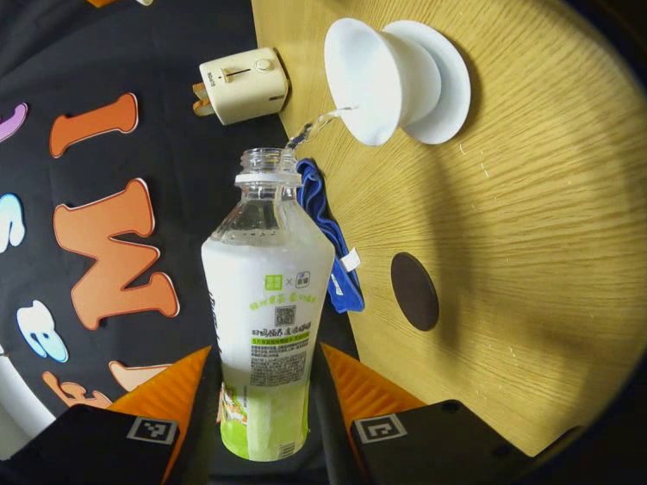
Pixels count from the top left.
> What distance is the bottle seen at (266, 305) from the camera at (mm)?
96 mm
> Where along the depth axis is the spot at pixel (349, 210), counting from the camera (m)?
0.421 m
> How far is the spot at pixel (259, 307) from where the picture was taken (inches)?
3.8 in
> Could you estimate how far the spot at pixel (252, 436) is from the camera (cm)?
11.2 cm
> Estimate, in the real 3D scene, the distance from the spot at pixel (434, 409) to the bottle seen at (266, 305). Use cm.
7.8 cm
